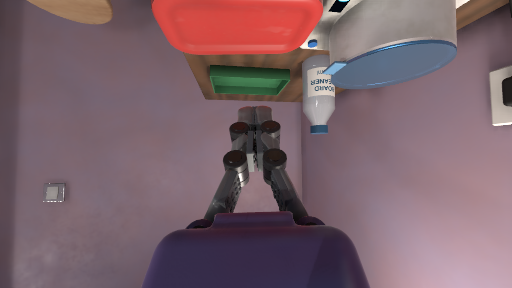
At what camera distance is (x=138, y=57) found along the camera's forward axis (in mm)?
933

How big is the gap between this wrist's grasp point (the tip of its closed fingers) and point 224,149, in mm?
863

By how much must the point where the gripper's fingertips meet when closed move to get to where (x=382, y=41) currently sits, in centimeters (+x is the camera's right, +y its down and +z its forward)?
(13.1, -9.3, 5.8)

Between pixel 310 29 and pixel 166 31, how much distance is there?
0.160m

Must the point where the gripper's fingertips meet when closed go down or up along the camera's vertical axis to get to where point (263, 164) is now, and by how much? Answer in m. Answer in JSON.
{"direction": "down", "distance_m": 0.024}

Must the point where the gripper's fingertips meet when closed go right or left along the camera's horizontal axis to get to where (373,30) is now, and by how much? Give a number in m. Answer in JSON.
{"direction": "right", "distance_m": 0.125}

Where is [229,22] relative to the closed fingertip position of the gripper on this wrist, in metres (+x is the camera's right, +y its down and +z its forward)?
(-0.028, -0.116, 0.063)

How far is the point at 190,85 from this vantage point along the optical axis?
0.964 metres

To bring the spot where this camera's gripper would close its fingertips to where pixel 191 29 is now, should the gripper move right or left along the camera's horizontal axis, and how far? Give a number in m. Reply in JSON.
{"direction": "left", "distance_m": 0.070}

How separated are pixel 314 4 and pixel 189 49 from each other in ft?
0.497

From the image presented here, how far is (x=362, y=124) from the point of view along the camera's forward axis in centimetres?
55.6

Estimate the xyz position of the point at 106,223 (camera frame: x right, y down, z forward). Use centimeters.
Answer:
(-72.7, 38.7, 88.3)

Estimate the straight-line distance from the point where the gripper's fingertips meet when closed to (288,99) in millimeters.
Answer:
640

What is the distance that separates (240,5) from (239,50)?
0.075 metres

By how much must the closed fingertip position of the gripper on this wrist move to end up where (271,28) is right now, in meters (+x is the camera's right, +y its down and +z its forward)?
(0.018, -0.120, 0.079)

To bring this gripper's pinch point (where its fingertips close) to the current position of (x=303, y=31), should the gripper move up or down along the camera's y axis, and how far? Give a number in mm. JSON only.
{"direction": "up", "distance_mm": 119}

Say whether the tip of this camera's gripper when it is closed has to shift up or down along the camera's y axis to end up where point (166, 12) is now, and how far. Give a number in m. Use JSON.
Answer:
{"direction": "up", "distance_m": 0.108}

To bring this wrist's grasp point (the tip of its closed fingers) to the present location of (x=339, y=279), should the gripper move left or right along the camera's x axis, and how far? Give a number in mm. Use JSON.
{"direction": "right", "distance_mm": 21}

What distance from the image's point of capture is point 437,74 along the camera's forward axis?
0.355 meters

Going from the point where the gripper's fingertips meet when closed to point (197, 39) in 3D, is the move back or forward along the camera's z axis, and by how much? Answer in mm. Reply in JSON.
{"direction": "forward", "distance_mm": 87}
